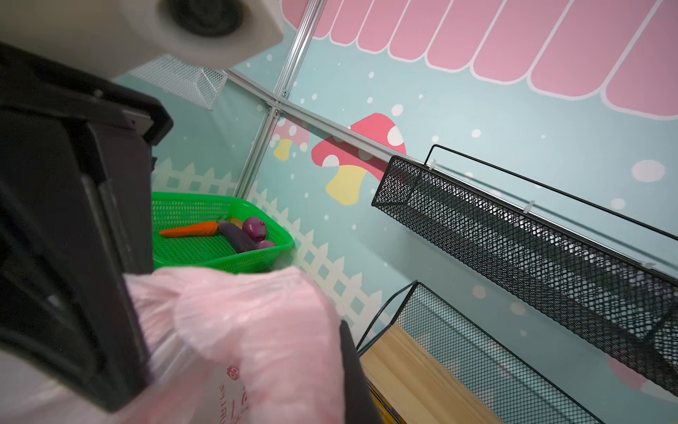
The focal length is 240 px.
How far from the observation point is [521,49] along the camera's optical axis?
0.444 metres

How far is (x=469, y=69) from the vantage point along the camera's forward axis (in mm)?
491

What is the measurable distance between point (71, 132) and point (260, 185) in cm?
75.9

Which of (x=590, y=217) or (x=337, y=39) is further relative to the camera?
(x=337, y=39)

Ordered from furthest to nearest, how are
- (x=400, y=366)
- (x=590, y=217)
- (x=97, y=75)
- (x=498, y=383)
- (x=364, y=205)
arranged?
(x=364, y=205)
(x=498, y=383)
(x=590, y=217)
(x=400, y=366)
(x=97, y=75)

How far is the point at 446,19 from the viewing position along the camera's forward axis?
527 mm

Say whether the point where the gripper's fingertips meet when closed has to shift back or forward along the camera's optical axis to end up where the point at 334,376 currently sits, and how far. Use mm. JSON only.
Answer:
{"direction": "back", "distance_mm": 30}

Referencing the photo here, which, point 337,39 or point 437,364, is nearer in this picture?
point 437,364

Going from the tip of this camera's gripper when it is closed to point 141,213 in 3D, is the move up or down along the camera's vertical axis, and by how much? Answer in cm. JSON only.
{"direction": "up", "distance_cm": 4.7}

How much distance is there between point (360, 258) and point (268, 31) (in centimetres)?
54.8

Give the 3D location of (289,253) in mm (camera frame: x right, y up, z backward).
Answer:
(-131, -142, -709)

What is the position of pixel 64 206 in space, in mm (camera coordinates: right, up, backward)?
(-73, -1, -64)

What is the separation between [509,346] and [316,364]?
1.610 feet

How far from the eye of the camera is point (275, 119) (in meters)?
0.788

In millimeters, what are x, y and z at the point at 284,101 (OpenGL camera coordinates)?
(-151, 294, -738)

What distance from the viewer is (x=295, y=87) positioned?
77.3cm

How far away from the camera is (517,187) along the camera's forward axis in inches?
16.66

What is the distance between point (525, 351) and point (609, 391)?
3.71 inches

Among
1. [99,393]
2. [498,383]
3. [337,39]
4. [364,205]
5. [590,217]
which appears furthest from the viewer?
[337,39]

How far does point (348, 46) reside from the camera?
2.204 ft

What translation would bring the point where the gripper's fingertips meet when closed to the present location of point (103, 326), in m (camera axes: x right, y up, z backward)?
(-0.062, 0.018, 0.029)

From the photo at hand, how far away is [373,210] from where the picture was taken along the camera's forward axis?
57.6 cm

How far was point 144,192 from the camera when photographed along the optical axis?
0.289 feet

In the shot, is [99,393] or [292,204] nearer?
[99,393]

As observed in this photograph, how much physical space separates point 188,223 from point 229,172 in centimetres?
21.0

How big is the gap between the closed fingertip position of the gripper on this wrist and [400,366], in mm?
303

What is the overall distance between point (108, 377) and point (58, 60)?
0.309 feet
